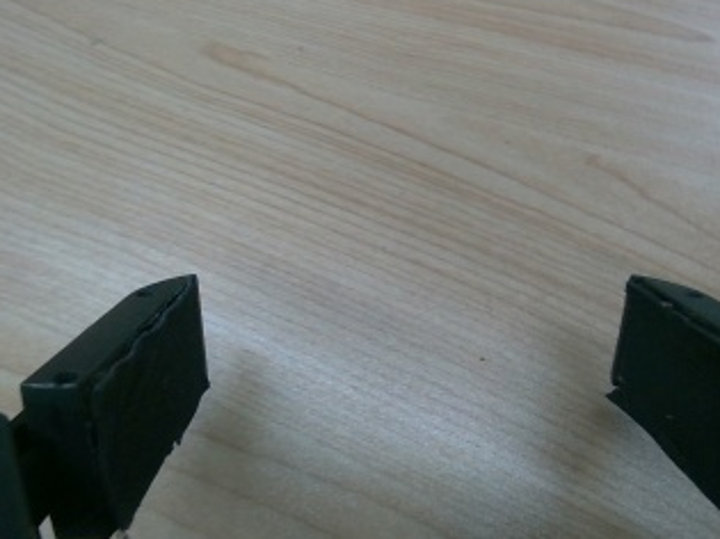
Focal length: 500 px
Q: Could you estimate how far the surface at 318,387 is from the camera (centimeters)?
A: 10.9 centimeters
Q: How far is the surface at 590,298 from me, looking through this camera (centimeters)?
A: 11.5 centimeters
Q: From the camera, how far is the surface at 280,272 (centimeters)?
A: 12.0 centimeters
Q: Give me the range from the camera to the surface at 597,380. [centimeters]
A: 10.8 centimeters
Q: What's the distance from my viewpoint to the surface at 474,119 (centimeters)?
A: 13.7 centimeters
